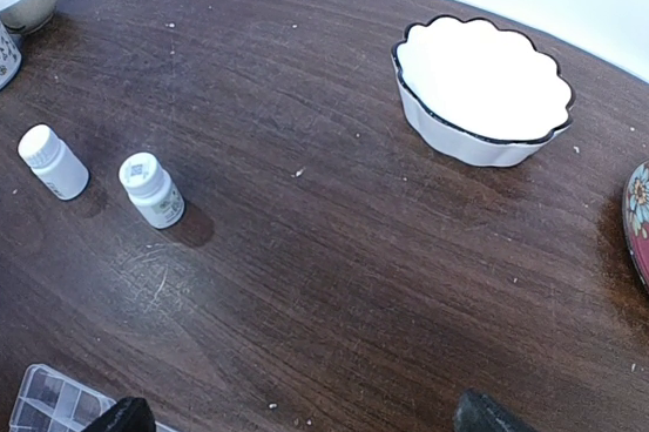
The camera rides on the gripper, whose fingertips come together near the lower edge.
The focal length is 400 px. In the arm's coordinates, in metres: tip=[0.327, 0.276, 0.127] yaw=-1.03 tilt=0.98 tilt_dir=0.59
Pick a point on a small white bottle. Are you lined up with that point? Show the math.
Small white bottle: at (42, 150)
Going straight down, the gripper lands at: (321, 429)
Offset right in the image ≈ -0.182 m
Offset up in the image ≈ 0.161 m
Image right, in the arm's axes = (cos(yaw), sin(yaw)) = (cos(-1.03), sin(-1.03)) = (0.515, -0.857)
Image up, in the arm's axes = (-sin(yaw), cos(yaw)) = (0.857, 0.515)
Move = offset right · image right + offset up · image up = -0.182 · (0.515, -0.857) + 0.161 · (0.857, 0.515) = (0.044, 0.239) m
Target = tip + move = (0.327, 0.276) + (0.044, 0.239) = (0.371, 0.515) m
Length of the move = √(0.044² + 0.239²) = 0.243 m
Lined up (within 0.02 m)? 0.243 ≥ 0.02, so no
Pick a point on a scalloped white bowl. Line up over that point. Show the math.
Scalloped white bowl: at (486, 100)
Going straight down, the gripper lands at: (321, 429)
Offset right in the image ≈ 0.142 m
Offset up in the image ≈ 0.220 m
Image right, in the arm's axes = (cos(yaw), sin(yaw)) = (cos(-1.03), sin(-1.03)) = (0.515, -0.857)
Image up, in the arm's axes = (-sin(yaw), cos(yaw)) = (0.857, 0.515)
Move = offset right · image right + offset up · image up = 0.142 · (0.515, -0.857) + 0.220 · (0.857, 0.515) = (0.262, -0.008) m
Target = tip + move = (0.327, 0.276) + (0.262, -0.008) = (0.589, 0.268) m
Length of the move = √(0.262² + (-0.008)²) = 0.262 m
Lined up already (within 0.02 m)? 0.262 ≥ 0.02, so no
